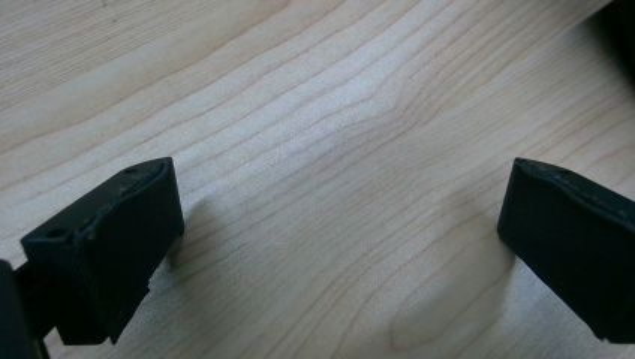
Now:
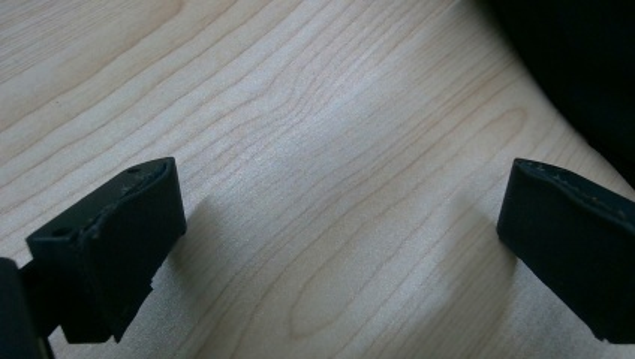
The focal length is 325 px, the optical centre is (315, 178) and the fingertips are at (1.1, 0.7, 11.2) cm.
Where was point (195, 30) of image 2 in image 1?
[304, 25]
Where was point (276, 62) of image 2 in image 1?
[384, 66]
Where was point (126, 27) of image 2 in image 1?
[235, 15]
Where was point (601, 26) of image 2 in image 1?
out of view
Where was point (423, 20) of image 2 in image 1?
[535, 41]
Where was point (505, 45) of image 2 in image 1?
[622, 78]
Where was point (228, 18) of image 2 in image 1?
[336, 17]
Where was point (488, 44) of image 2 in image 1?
[605, 74]
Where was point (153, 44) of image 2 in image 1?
[260, 35]
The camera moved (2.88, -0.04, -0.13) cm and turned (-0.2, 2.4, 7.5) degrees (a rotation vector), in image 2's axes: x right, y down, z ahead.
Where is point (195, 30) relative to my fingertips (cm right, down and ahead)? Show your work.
Match in image 1: (304, 25)
Lens distortion: small
Corrected for the turn = (304, 25) rotated by (0.2, -2.4, -7.5) degrees = (270, 27)
Disparity in x = 270 - 195 = 75 px
Pixels from centre = 270 - 315 = -45 px
Depth = (focal length · move right - pixels from centre · move ahead) / disparity = (325 · 2.88 - (-45) · (-0.13)) / 75 = (936 - 5.85) / 75 = 930.15 / 75 = 12.4 cm
Right of the camera = (x - centre x) · depth / focal length = (195 - 315) · 12.4 / 325 = -4.6 cm
Down from the camera = (y - centre y) · depth / focal length = (30 - 178) · 12.4 / 325 = -5.6 cm
Offset = (right, down, depth) - fingertips = (-4.6, -5.6, 12.4) - (1.1, 0.7, 11.2) = (-5.7, -6.3, 1.2) cm
Between the fingers? no
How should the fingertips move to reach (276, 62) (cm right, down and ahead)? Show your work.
Match in image 1: (384, 66)
Lens distortion: small
Corrected for the turn = (384, 66) rotated by (0.2, -2.4, -7.5) degrees = (355, 58)
Disparity in x = 355 - 276 = 79 px
Pixels from centre = 355 - 315 = 40 px
Depth = (focal length · move right - pixels from centre · move ahead) / disparity = (325 · 2.88 - 40 · (-0.13)) / 79 = (936 - (-5.2)) / 79 = 941.2 / 79 = 11.9 cm
Right of the camera = (x - centre x) · depth / focal length = (276 - 315) · 11.9 / 325 = -1.4 cm
Down from the camera = (y - centre y) · depth / focal length = (62 - 178) · 11.9 / 325 = -4.2 cm
Offset = (right, down, depth) - fingertips = (-1.4, -4.2, 11.9) - (1.1, 0.7, 11.2) = (-2.5, -4.9, 0.7) cm
Between the fingers? no
